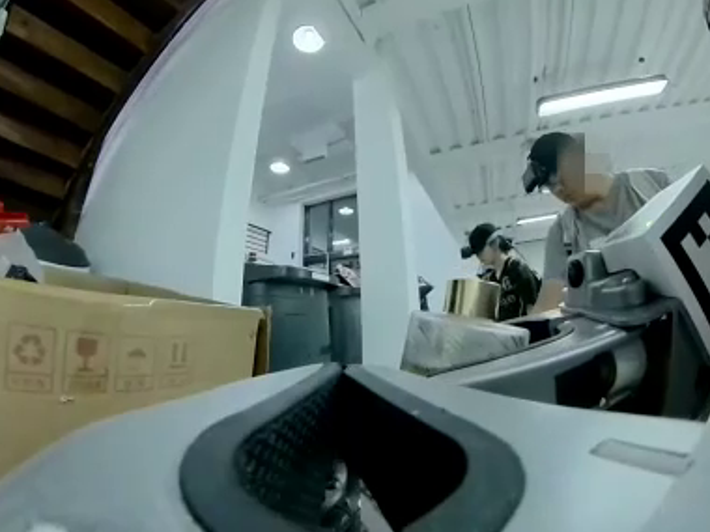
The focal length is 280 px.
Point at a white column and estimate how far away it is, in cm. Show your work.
Position in the image: (383, 217)
Edges: (360, 220), (408, 218)
Span in the image = √((408 - 360)² + (220 - 218)²) = 48 px
True span ≈ 24.9 cm
Depth = focal length · true span / span in the image = 280 · 24.9 / 48 = 145.2 cm
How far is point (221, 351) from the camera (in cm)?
38.7
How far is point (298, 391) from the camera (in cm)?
8.5
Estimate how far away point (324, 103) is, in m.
4.682
